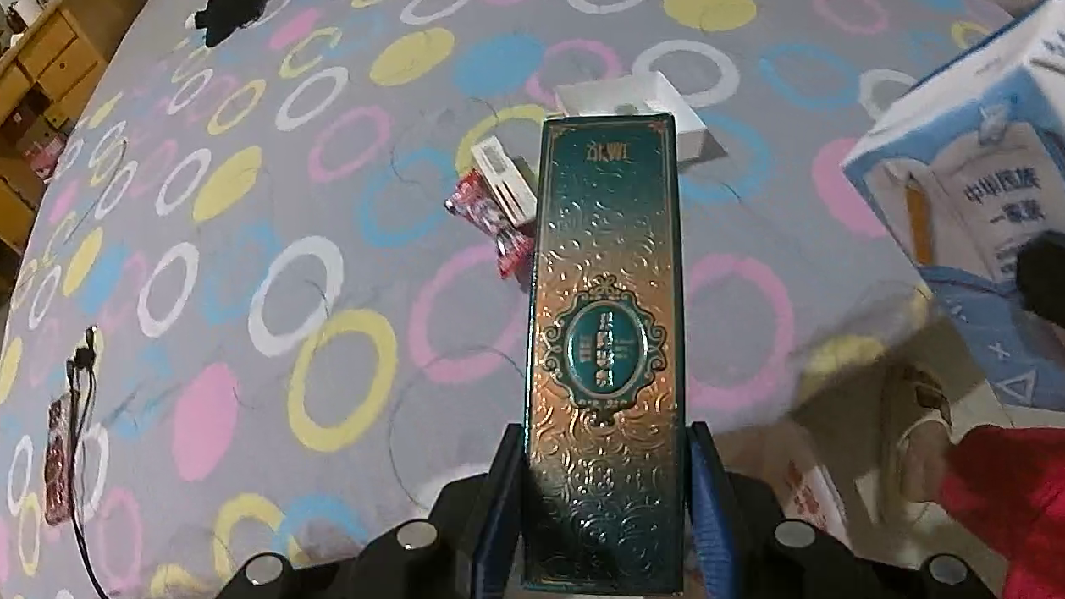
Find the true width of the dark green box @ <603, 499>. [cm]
3.5 centimeters
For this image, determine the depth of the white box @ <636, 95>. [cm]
44.8 centimeters
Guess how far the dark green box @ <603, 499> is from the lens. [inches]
4.2 inches
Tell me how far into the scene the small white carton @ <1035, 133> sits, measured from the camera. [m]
0.057 meters
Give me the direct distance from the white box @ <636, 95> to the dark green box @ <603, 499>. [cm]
41.6 centimeters
